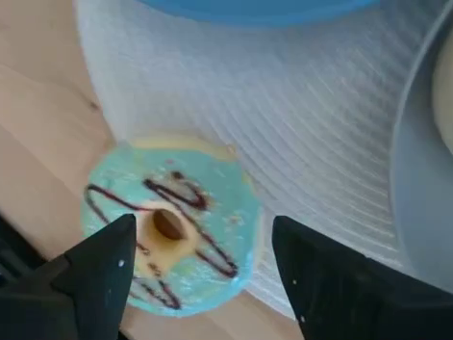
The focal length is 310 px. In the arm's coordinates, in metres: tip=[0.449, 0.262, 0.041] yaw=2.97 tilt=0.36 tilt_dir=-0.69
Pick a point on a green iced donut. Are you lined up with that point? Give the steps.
Green iced donut: at (171, 236)
Spot straight below the gripper: (213, 223)
Offset right in the picture ≈ -0.018 m
Offset up in the picture ≈ -0.009 m
Picture right, in the arm's axes = (cos(yaw), sin(yaw)) = (cos(2.97), sin(2.97)) = (-0.985, 0.171)
Picture up, in the arm's axes = (-sin(yaw), cos(yaw)) = (-0.171, -0.985)
Move = offset right · picture right + offset up · picture up = -0.018 · (-0.985, 0.171) + (-0.009) · (-0.171, -0.985) = (0.019, 0.006) m
New position = tip + move = (0.449, 0.262) + (0.019, 0.006) = (0.468, 0.268) m
Length of the move = √(0.019² + 0.006²) = 0.01992 m
Lined up (within 0.02 m)? 0.01992 < 0.02, so yes
